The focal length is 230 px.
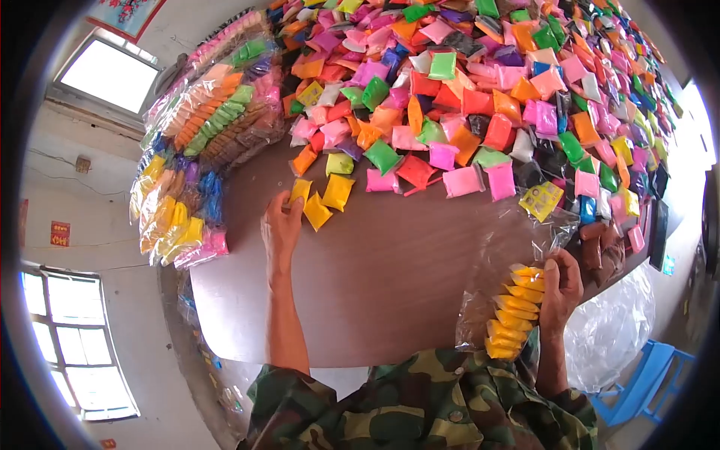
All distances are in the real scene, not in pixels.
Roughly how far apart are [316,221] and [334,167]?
116 millimetres

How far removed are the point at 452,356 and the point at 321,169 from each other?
434 mm

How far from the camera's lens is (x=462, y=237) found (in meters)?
0.37

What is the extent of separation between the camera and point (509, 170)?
1.051ft

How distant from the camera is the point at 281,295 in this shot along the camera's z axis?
35.7cm

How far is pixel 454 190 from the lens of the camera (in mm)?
368

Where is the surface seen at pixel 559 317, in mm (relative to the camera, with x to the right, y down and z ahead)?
(277, 141, 231)

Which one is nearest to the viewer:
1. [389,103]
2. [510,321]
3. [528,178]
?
[510,321]

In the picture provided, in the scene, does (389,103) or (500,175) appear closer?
(500,175)

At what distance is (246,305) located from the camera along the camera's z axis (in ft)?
1.70

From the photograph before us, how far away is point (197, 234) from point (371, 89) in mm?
527

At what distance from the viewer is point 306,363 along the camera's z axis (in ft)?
1.11

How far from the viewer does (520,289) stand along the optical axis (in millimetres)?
300

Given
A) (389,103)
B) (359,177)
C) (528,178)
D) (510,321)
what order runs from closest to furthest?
(510,321), (528,178), (389,103), (359,177)

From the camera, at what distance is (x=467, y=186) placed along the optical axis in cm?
36.5

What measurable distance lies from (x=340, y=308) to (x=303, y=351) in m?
0.12

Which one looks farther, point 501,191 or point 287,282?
point 287,282

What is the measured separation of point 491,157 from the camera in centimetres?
34.8

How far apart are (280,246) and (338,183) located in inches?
6.31

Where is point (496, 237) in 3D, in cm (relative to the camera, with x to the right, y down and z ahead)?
(20.9, 2.6, 34.4)

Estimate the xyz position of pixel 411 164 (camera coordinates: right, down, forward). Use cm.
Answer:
(7.1, -10.1, 39.3)

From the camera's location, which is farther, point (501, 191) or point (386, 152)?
point (386, 152)

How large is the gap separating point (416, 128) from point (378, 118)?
79 mm
